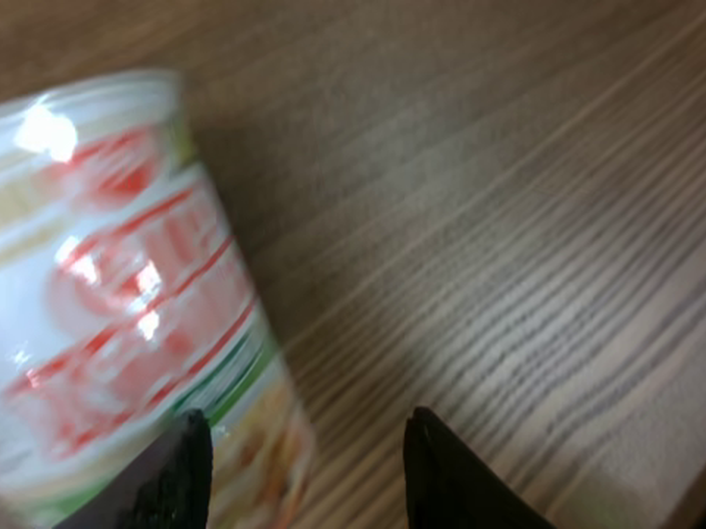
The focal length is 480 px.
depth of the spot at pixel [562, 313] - 242mm.
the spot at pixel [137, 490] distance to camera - 61mm.
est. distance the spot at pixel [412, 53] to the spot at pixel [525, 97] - 63mm.
